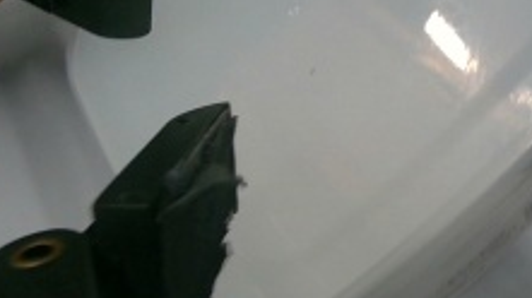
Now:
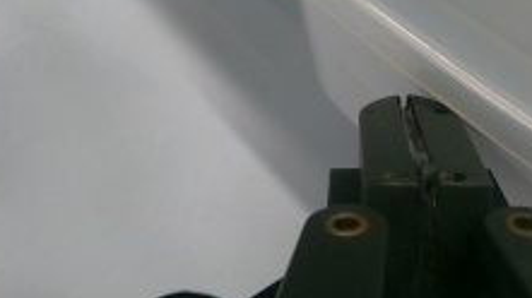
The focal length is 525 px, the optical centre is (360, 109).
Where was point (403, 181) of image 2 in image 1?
on the gripper
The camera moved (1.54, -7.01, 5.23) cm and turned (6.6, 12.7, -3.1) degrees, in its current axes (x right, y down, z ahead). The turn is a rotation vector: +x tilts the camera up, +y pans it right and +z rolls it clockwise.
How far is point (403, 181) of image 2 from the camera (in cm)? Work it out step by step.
Same point in image 1: it moves with the camera, so can't triangulate
Depth ≈ 7.9 cm
